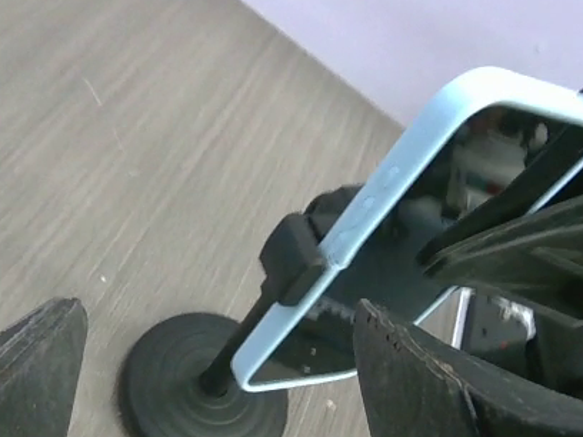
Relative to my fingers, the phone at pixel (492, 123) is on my right.
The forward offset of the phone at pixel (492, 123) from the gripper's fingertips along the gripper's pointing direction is 4.5 centimeters.
